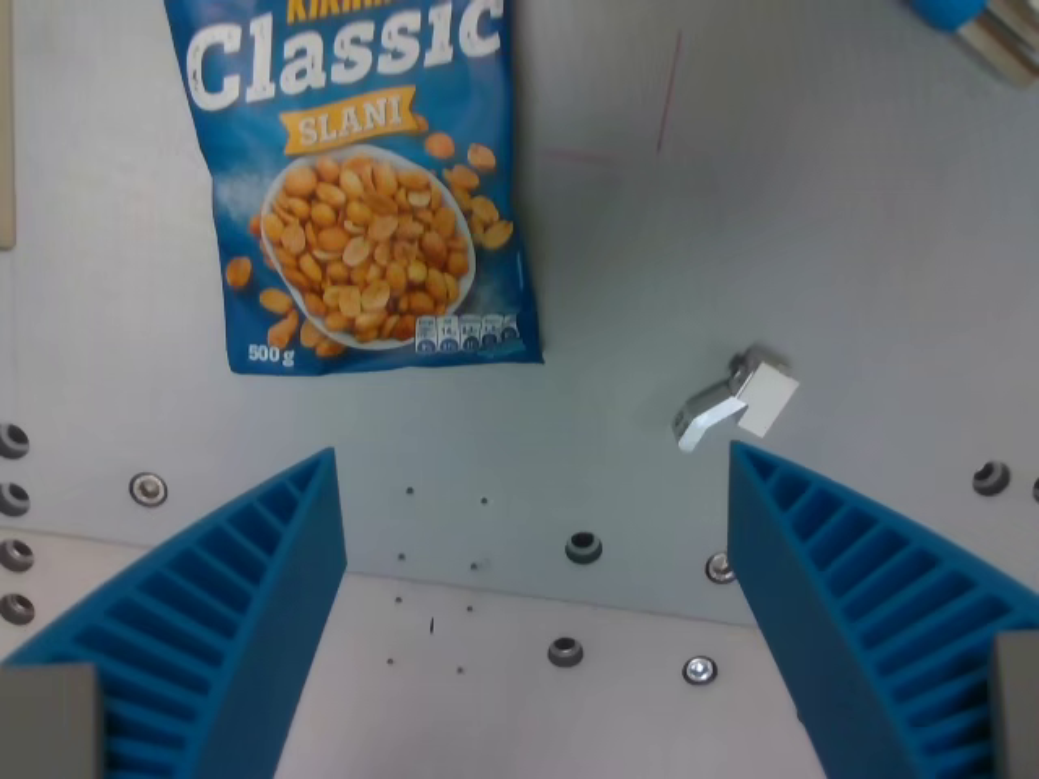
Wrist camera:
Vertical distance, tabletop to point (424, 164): 0.04 metres
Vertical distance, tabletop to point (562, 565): 0.00 metres
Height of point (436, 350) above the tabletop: 0.03 metres
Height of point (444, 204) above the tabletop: 0.03 metres
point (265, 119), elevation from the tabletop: 0.03 metres
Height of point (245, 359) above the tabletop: 0.02 metres
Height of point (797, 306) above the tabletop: 0.00 metres
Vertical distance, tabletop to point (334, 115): 0.03 metres
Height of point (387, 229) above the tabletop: 0.03 metres
